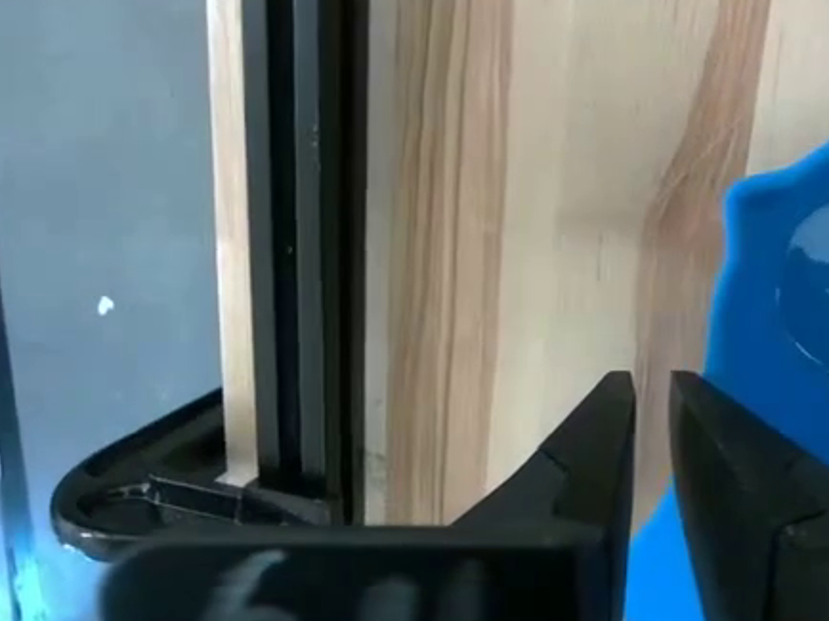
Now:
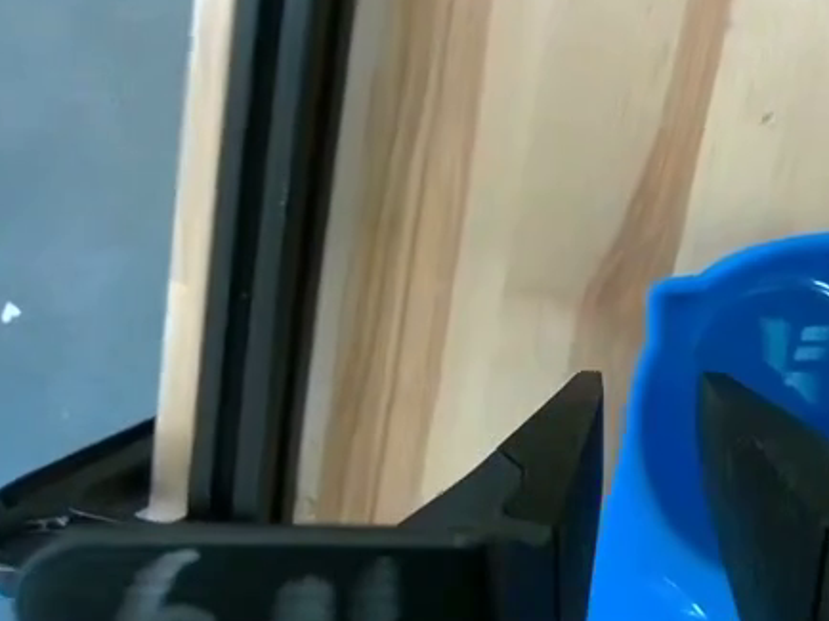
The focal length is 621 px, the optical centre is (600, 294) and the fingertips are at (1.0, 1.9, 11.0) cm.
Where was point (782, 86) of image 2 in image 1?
out of view
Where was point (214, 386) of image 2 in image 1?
[270, 350]
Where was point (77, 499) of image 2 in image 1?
[156, 467]
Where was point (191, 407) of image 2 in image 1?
[251, 373]
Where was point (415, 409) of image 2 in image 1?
[476, 359]
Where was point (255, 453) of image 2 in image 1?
[317, 414]
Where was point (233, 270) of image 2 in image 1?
[274, 222]
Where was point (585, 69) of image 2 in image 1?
out of view
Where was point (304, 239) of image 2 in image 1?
[343, 187]
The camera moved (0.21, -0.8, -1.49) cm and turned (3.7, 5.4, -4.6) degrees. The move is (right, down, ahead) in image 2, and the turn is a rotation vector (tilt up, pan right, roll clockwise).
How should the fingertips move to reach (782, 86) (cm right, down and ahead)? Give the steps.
In image 1: out of view, so can't triangulate
Depth by eye ≈ 15.4 cm
Right of the camera = (x - centre x) × depth / focal length = (782 - 600) × 15.4 / 621 = 4.5 cm
Down from the camera = (y - centre y) × depth / focal length = (86 - 294) × 15.4 / 621 = -5.2 cm
Offset = (right, down, depth) - fingertips = (4.5, -5.2, 15.4) - (1.0, 1.9, 11.0) = (3.5, -7.1, 4.4) cm
Between the fingers? no
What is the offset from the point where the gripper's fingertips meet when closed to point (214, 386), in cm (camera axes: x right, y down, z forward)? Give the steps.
In image 1: (270, 350)
Lens distortion: small
Corrected for the turn = (270, 350) rotated by (-3.7, -5.4, 4.6) degrees = (183, 364)
Shift in x = 183 - 214 = -31 px
Pixels from centre = 183 - 600 = -417 px
Depth = (focal length × move right - pixels from centre × move ahead) / shift = (621 × 0.21 - (-417) × (-1.49)) / (-31) = (130.41 - 621.33) / (-31) = -490.92 / (-31) = 15.8 cm
Right of the camera = (x - centre x) × depth / focal length = (214 - 600) × 15.8 / 621 = -9.8 cm
Down from the camera = (y - centre y) × depth / focal length = (386 - 294) × 15.8 / 621 = 2.3 cm
Offset = (right, down, depth) - fingertips = (-9.8, 2.3, 15.8) - (1.0, 1.9, 11.0) = (-10.8, 0.4, 4.8) cm
Between the fingers? no
